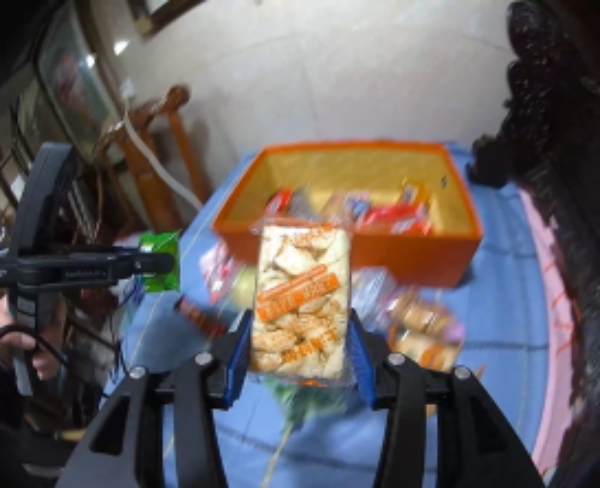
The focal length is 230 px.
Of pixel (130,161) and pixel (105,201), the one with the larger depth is pixel (105,201).
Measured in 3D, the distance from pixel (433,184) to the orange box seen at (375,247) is twenty-four centimetres.
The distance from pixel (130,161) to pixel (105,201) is seventy-three centimetres.
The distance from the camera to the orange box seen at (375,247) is twenty-five centimetres.
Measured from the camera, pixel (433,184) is thirty-seven centimetres away.
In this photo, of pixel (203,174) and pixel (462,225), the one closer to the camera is pixel (462,225).
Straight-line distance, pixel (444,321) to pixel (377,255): eleven centimetres.
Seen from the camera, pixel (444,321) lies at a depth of twenty-one centimetres.
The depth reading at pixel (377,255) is twenty-six centimetres.
